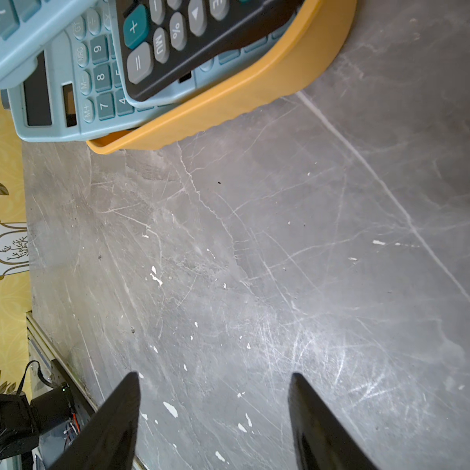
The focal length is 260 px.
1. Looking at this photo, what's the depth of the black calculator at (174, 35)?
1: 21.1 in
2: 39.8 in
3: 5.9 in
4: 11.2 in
3: 5.9 in
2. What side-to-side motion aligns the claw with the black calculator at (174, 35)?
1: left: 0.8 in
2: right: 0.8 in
1: left: 0.8 in
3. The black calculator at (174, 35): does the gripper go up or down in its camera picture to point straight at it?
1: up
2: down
1: up
